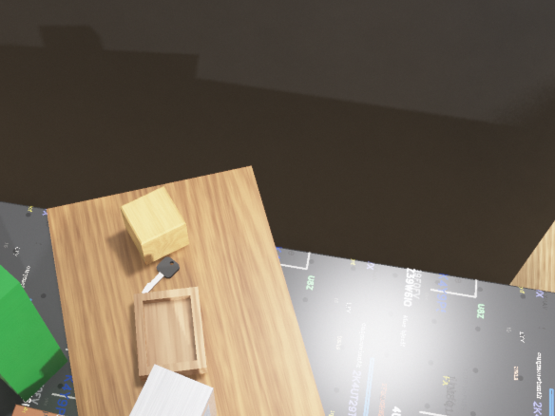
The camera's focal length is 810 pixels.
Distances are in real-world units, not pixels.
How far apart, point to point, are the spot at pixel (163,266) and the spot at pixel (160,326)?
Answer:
6.3 cm.
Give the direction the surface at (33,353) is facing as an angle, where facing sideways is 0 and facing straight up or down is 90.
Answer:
0 deg.
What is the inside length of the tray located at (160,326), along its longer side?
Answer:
6.4 cm.
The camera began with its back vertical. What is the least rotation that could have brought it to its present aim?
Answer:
61 deg.
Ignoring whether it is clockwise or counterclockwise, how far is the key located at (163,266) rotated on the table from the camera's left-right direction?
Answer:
51 deg.
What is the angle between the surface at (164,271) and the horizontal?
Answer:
3 deg.
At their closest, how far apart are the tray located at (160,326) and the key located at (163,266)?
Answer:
0.5 cm.
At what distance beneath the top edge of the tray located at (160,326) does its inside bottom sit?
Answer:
0.8 cm.
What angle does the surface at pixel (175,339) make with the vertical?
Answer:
90 deg.
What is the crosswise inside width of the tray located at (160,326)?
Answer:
4.5 cm.
